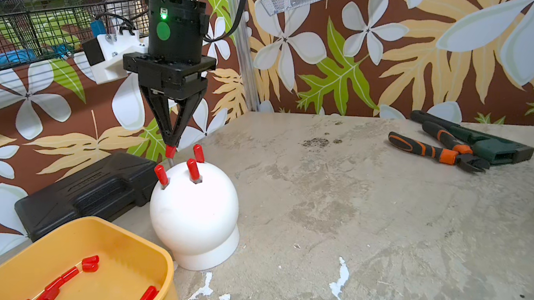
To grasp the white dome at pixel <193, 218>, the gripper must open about 11.2 cm.
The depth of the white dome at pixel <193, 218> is 30.3 cm.
